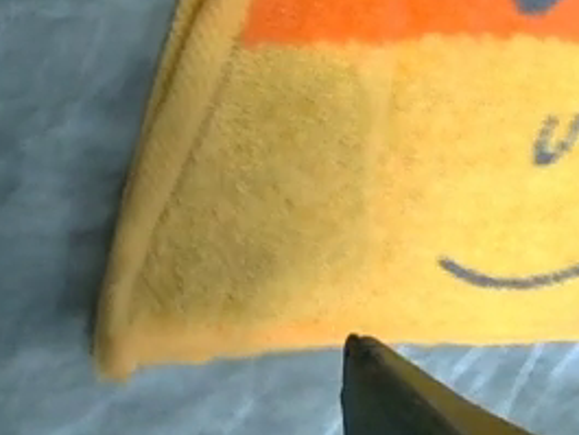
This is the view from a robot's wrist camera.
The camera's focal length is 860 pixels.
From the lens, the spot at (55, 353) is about 17.1 cm away.
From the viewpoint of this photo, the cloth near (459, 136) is 20.0 cm away.
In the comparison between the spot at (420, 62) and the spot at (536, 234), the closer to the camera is the spot at (420, 62).
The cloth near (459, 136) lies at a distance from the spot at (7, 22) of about 10.7 cm.
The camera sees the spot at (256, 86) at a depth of 16.1 cm.
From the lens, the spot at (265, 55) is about 15.9 cm away.
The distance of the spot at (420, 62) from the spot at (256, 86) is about 3.9 cm.
